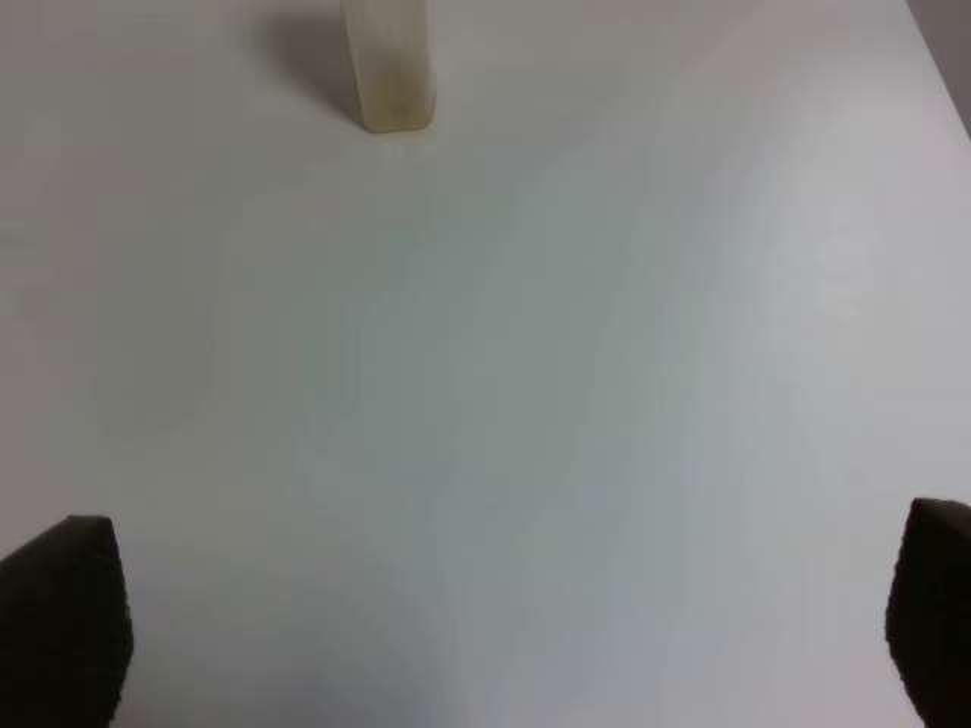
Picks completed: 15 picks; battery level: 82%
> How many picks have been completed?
15 picks
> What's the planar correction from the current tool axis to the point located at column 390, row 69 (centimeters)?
left by 3.7 and up by 3.5
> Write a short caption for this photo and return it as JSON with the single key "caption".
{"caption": "A pale tan block-like object on a plain, light surface, seen between two dark gripper fingers"}
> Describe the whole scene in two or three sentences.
A mostly bare, light grey-white surface fills the view, with soft shading across it. A pale tan, elongated object with rounded corners reaches in from the top edge, left of centre. Two dark gripper fingers show at the lower left and lower right edges.
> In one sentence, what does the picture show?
It shows a nearly empty pale surface with a beige, block-like object at the top edge and a dark gripper finger on either side at the bottom.
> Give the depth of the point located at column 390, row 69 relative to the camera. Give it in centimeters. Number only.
42.4
